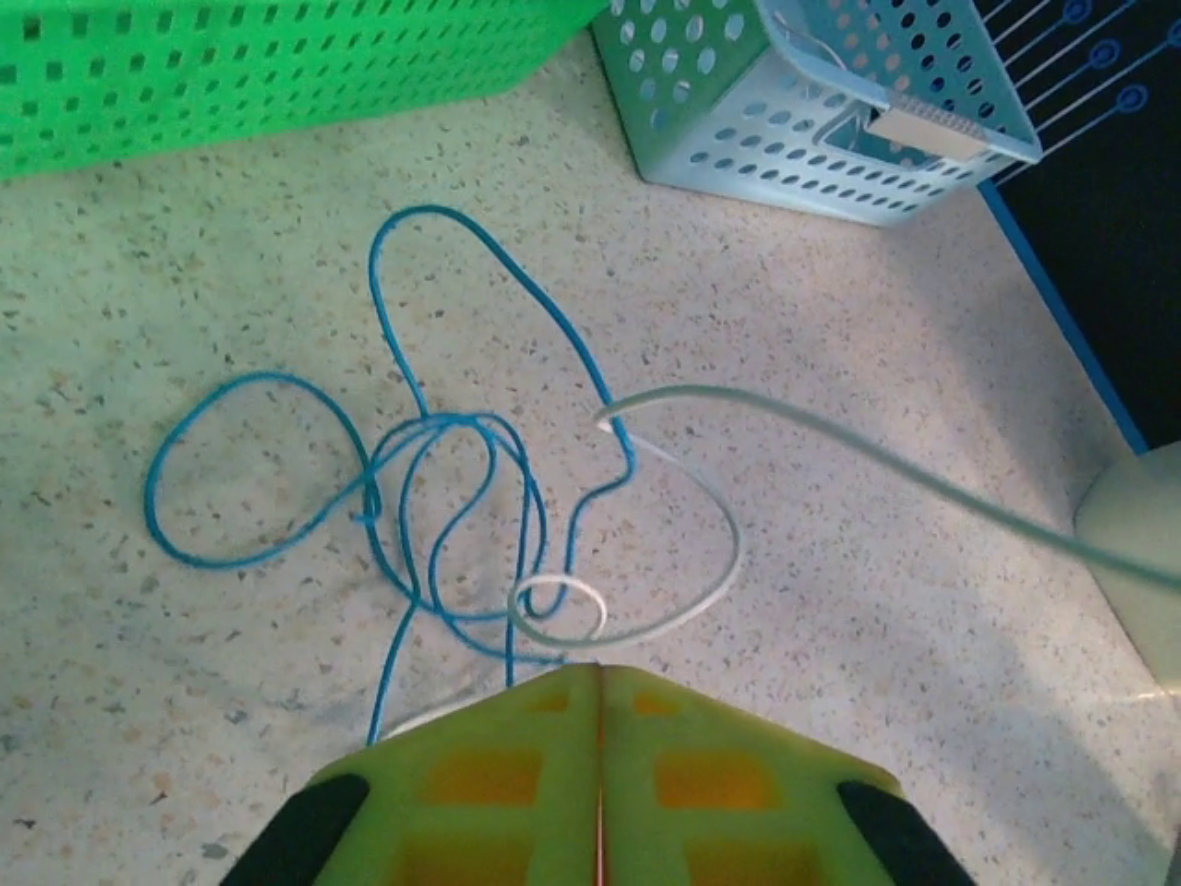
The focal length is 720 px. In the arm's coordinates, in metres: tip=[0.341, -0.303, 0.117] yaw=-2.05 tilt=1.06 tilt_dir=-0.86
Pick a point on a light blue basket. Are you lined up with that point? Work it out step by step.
Light blue basket: pixel (846, 109)
Where the gripper would land if it went straight down: (362, 749)
Gap right in the image ≈ 0.125 m
Gap up in the image ≈ 0.227 m
Image right, in the arm's axes = (cos(yaw), sin(yaw)) = (cos(-2.05), sin(-2.05)) = (-0.461, -0.887)
Image up, in the arm's axes = (-sin(yaw), cos(yaw)) = (0.887, -0.461)
Move = gap right × image right + gap up × image up = 0.125 × (-0.461, -0.887) + 0.227 × (0.887, -0.461) = (0.144, -0.216) m
New position = tip + move = (0.341, -0.303) + (0.144, -0.216) = (0.485, -0.519) m
Length of the move = √(0.144² + (-0.216)²) = 0.260 m
Lined up (within 0.02 m)? 0.260 ≥ 0.02, so no
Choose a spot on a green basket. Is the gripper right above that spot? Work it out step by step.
Green basket: pixel (104, 82)
Where the gripper would land if it went straight down: (362, 749)
Gap right in the image ≈ -0.088 m
Gap up in the image ≈ 0.117 m
Image right, in the arm's axes = (cos(yaw), sin(yaw)) = (cos(-2.05), sin(-2.05)) = (-0.461, -0.887)
Image up, in the arm's axes = (-sin(yaw), cos(yaw)) = (0.887, -0.461)
Move = gap right × image right + gap up × image up = -0.088 × (-0.461, -0.887) + 0.117 × (0.887, -0.461) = (0.144, 0.024) m
New position = tip + move = (0.341, -0.303) + (0.144, 0.024) = (0.485, -0.279) m
Length of the move = √(0.144² + 0.024²) = 0.146 m
Lined up (within 0.02 m)? 0.146 ≥ 0.02, so no
